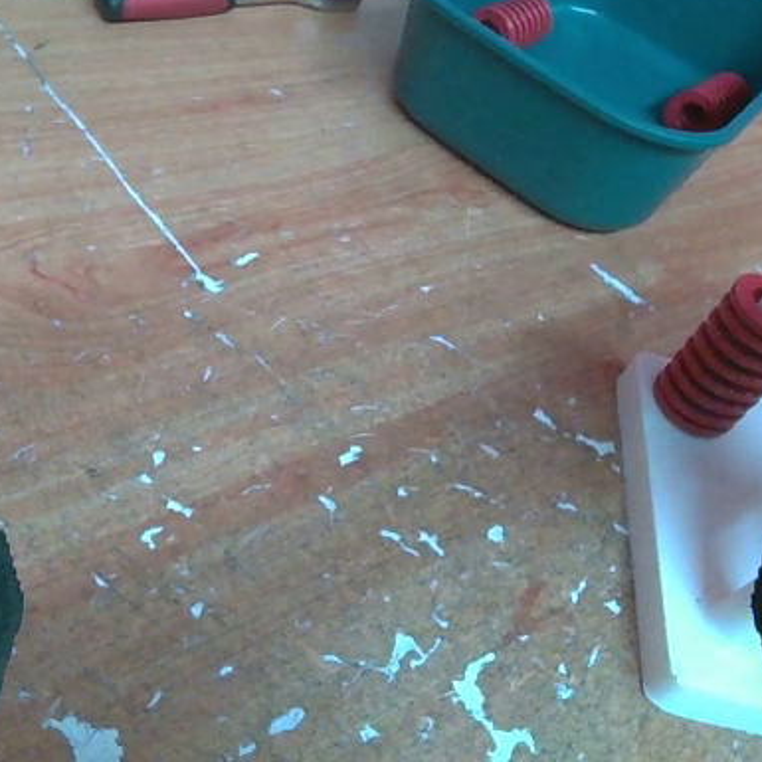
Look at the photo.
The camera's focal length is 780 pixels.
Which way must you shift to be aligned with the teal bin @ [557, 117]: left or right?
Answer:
Right.
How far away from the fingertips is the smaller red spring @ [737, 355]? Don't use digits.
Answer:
Seven inches.
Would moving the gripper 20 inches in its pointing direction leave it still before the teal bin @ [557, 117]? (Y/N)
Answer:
N.
